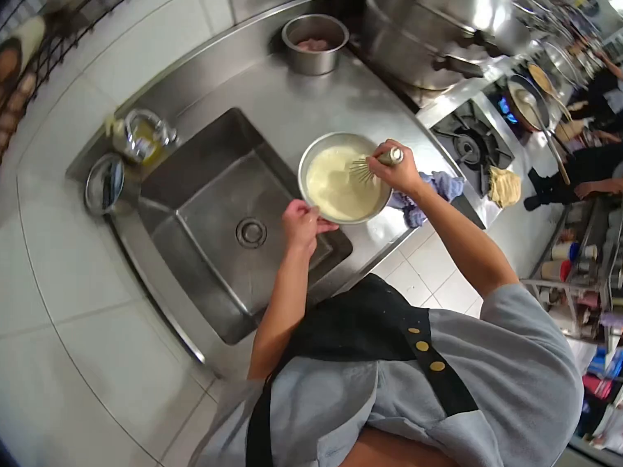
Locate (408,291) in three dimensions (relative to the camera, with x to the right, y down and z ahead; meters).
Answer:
(0.587, 0.359, 1.452)

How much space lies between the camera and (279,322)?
0.405m

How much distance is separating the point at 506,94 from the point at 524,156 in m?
0.285

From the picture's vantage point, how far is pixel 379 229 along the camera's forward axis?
613mm

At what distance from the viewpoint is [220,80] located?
0.606 m

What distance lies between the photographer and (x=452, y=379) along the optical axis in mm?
184

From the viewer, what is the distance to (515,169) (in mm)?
778

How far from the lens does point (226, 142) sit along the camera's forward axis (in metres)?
0.774

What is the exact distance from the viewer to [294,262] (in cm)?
45.0

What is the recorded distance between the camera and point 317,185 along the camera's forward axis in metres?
0.570

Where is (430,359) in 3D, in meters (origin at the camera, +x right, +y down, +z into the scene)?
(0.124, 0.135, 0.225)

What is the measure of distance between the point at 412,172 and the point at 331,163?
0.202 meters

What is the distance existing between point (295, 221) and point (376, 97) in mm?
448

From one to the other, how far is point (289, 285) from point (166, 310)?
14.39 inches

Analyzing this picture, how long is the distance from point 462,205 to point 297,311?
0.629 metres

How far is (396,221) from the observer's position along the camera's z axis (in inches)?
23.94

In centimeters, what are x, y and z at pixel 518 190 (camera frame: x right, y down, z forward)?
(76.4, -15.6, 70.5)
